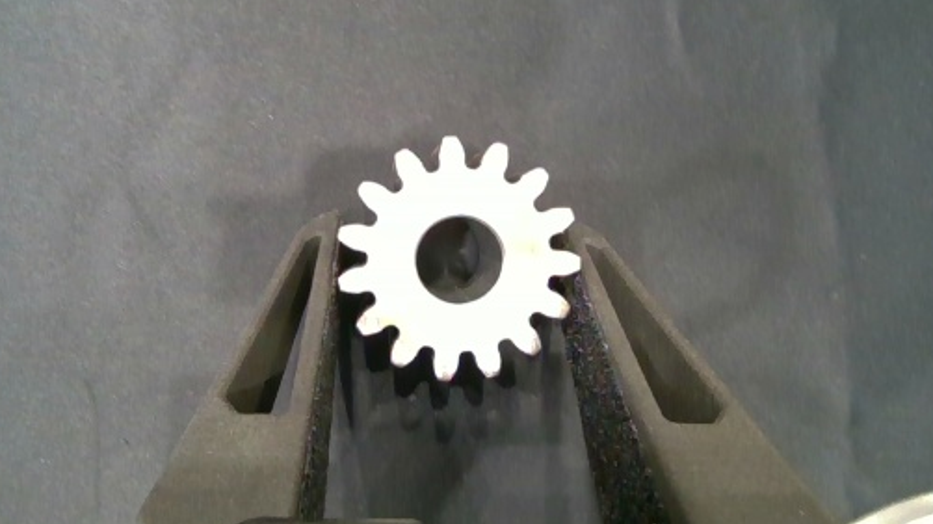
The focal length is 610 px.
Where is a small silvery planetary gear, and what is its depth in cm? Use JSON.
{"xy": [456, 203], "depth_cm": 10.9}
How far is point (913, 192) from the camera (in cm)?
13.4
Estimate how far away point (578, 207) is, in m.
0.129
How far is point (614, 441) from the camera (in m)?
0.085
